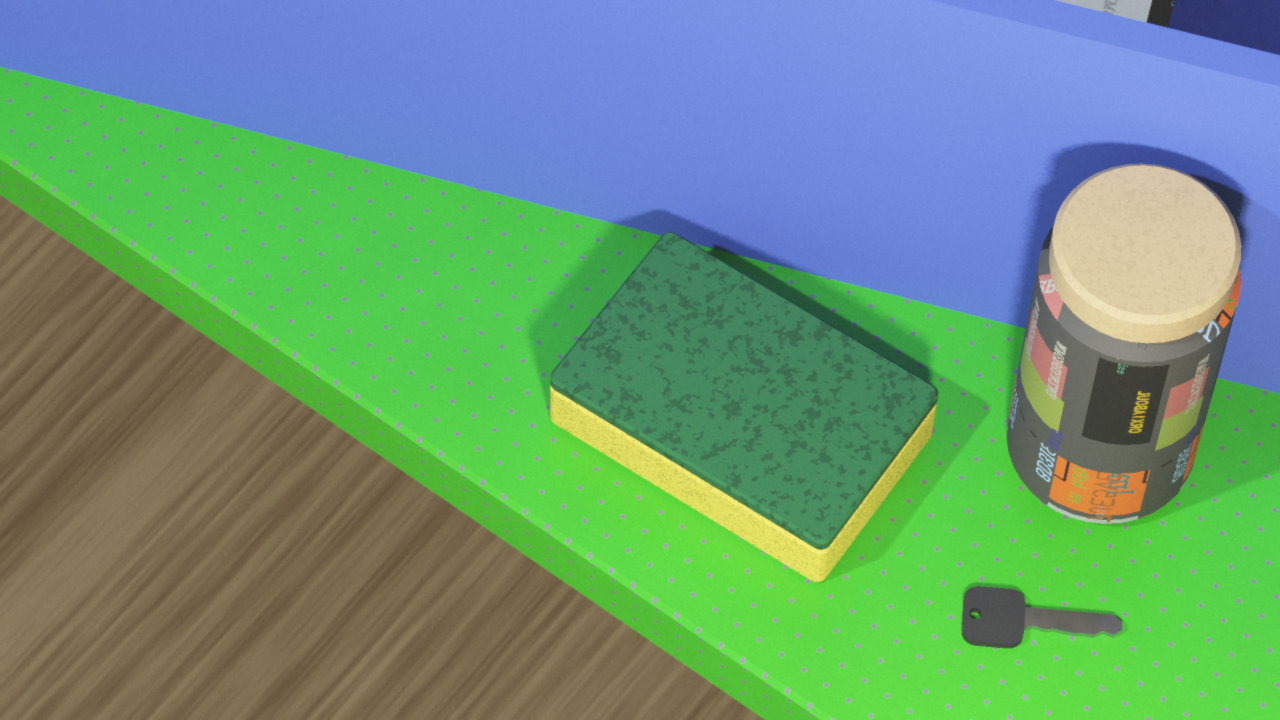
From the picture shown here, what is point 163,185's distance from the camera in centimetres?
143.3

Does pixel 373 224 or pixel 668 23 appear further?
pixel 373 224

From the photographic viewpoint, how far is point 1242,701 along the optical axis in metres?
1.345

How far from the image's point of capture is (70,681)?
2.224 m

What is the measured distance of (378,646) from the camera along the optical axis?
2.237 m

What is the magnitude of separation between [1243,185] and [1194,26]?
0.175 m

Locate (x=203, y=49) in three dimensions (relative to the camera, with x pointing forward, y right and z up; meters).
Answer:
(1.409, -0.144, 0.102)

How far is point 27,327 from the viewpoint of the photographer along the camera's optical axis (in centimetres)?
233.0

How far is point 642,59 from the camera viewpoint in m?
1.340

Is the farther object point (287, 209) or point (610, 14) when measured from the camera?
point (287, 209)

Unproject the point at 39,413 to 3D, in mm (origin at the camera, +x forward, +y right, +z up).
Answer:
(2303, -324, -29)

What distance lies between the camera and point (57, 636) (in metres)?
2.236

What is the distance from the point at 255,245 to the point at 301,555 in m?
0.854

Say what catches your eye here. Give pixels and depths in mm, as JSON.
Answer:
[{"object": "sponge", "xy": [743, 405], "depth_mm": 1362}]

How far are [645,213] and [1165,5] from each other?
187 millimetres

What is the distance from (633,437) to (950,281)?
0.122m

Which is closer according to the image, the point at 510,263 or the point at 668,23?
the point at 668,23

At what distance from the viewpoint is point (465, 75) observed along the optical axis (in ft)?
4.519
